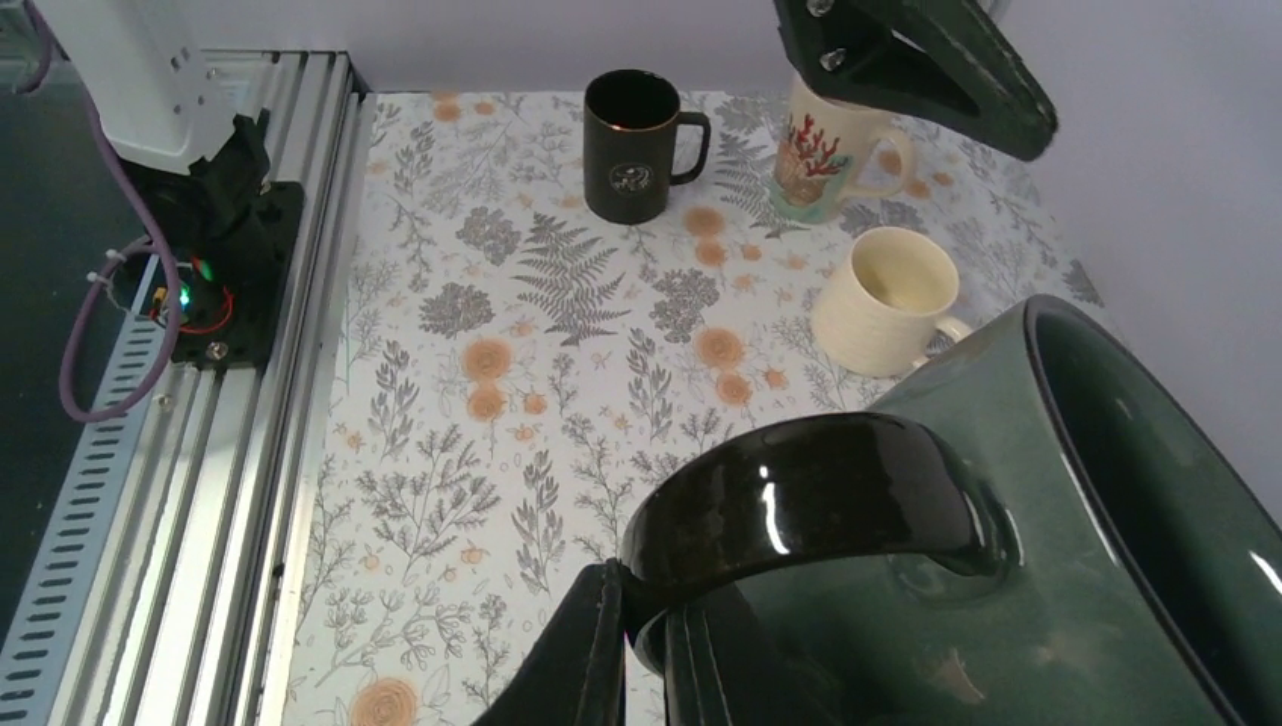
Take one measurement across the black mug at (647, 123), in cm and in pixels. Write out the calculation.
Real span ≈ 12.9 cm
Opposite edges: (647, 71), (647, 220)
Apparent span = 220 - 71 = 149 px
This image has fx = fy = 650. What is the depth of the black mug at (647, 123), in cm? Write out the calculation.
Distance = focal length * real span / apparent span = 650 * 12.9 / 149 = 56.3 cm
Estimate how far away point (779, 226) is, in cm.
63.9
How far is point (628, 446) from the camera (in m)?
0.505
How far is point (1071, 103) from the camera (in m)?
0.649
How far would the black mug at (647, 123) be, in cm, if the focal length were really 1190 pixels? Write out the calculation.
Distance = focal length * real span / apparent span = 1190 * 12.9 / 149 = 103.0 cm
